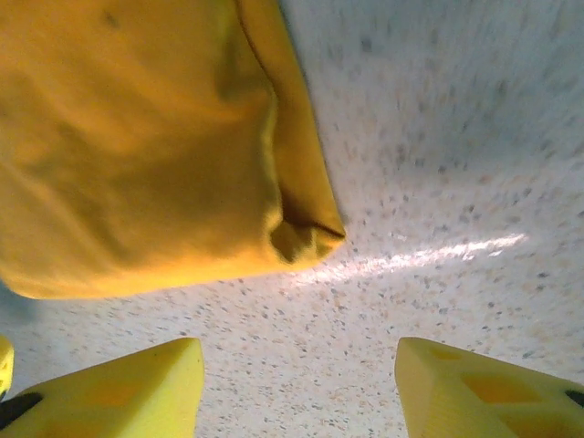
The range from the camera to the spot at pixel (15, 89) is 5.8 in.
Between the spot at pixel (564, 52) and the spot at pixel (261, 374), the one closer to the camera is the spot at pixel (564, 52).
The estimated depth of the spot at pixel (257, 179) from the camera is 4.5 in.
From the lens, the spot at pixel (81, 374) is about 2.8 in away.
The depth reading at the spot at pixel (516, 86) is 4.0 in.
